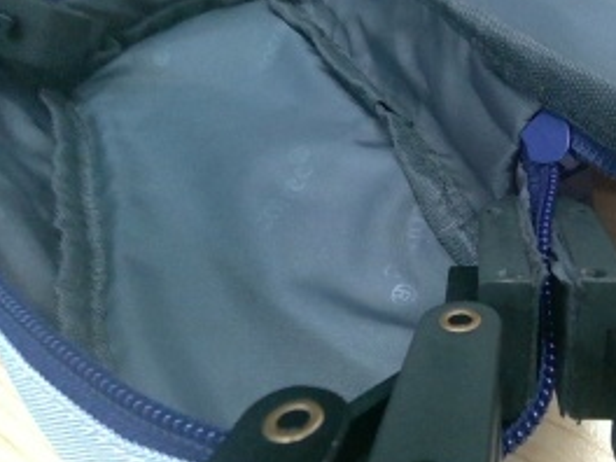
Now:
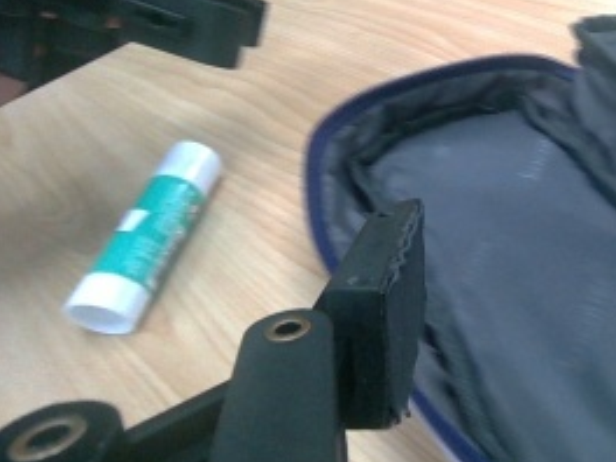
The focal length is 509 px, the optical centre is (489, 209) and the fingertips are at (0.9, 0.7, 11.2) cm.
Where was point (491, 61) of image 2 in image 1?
out of view
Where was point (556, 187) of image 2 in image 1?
[284, 78]
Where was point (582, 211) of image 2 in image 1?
[308, 100]
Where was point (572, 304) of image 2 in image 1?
[260, 199]
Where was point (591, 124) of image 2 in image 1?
out of view
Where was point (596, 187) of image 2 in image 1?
[328, 71]
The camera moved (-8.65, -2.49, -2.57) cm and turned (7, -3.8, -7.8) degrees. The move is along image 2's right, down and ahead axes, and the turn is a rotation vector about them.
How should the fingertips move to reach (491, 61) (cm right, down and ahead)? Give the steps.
Same point in image 1: out of view, so can't triangulate
Estimated depth: about 24.2 cm
Right of the camera = (x - centre x) * depth / focal length = (491 - 489) * 24.2 / 509 = 0.1 cm
Down from the camera = (y - centre y) * depth / focal length = (61 - 209) * 24.2 / 509 = -7.0 cm
Offset = (right, down, depth) - fingertips = (0.1, -7.0, 24.2) - (0.9, 0.7, 11.2) = (-0.8, -7.7, 13.0) cm
Would closing now pinch that exact spot? no
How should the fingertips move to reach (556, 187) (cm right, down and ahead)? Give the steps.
Same point in image 1: (284, 78)
Lens distortion: small
With the camera's turn undone = (284, 78) rotated by (-7, 3.8, 7.8) degrees = (341, 122)
Shift in x = 341 - 556 = -215 px
Pixels from centre = 341 - 489 = -148 px
Depth = (focal length * move right - pixels from centre * move ahead) / shift = (509 * (-8.65) - (-148) * (-2.57)) / (-215) = (-4402.85 - 380.36) / (-215) = -4783.21 / (-215) = 22.2 cm
Right of the camera = (x - centre x) * depth / focal length = (556 - 489) * 22.2 / 509 = 2.9 cm
Down from the camera = (y - centre y) * depth / focal length = (187 - 209) * 22.2 / 509 = -1.0 cm
Offset = (right, down, depth) - fingertips = (2.9, -1.0, 22.2) - (0.9, 0.7, 11.2) = (2.0, -1.7, 11.0) cm
Would closing now pinch that exact spot? no
